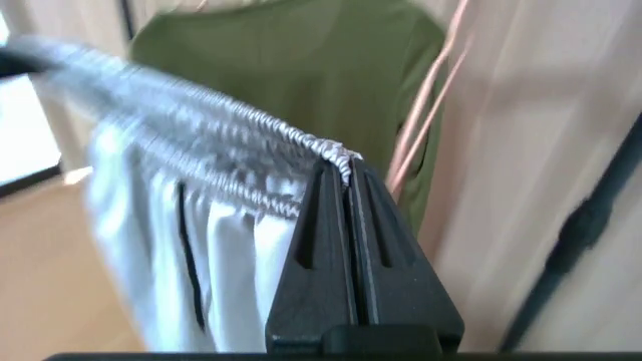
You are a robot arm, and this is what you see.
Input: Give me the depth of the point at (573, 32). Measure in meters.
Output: The depth is 0.431 m.
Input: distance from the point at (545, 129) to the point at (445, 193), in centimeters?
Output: They're about 20.2 cm apart.
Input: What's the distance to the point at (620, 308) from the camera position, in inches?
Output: 24.5 in or so.
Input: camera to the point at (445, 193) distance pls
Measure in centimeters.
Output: Maybe 64.4 cm.
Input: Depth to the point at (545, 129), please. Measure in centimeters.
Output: Depth: 50.7 cm.
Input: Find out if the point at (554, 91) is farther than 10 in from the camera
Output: yep
